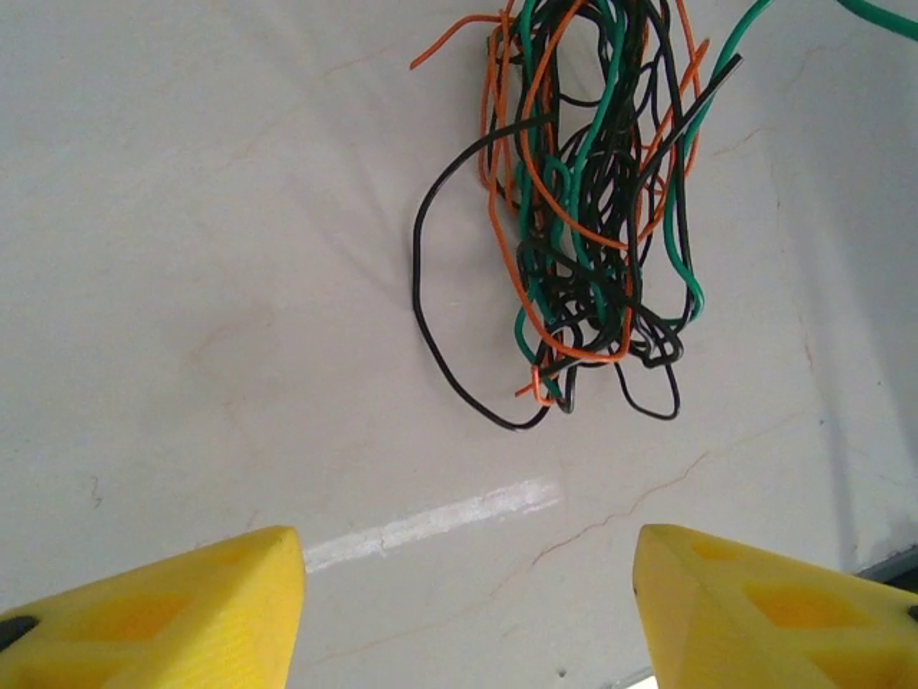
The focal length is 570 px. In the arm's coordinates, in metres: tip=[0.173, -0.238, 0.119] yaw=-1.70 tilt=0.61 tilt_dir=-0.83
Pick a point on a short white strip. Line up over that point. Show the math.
Short white strip: at (431, 520)
Where the gripper would land: (341, 451)
Error right in the picture ≈ 0.032 m
Error up in the picture ≈ -0.027 m
Picture right, in the arm's axes = (cos(yaw), sin(yaw)) = (cos(-1.70), sin(-1.70)) = (-0.129, -0.992)
Picture up, in the arm's axes = (-sin(yaw), cos(yaw)) = (0.992, -0.129)
Move = error right × picture right + error up × picture up = 0.032 × (-0.129, -0.992) + (-0.027) × (0.992, -0.129) = (-0.031, -0.028) m
New position = tip + move = (0.173, -0.238) + (-0.031, -0.028) = (0.142, -0.266) m
Length of the move = √((-0.031)² + (-0.028)²) = 0.042 m
Lined up already (within 0.02 m)? 0.042 ≥ 0.02, so no
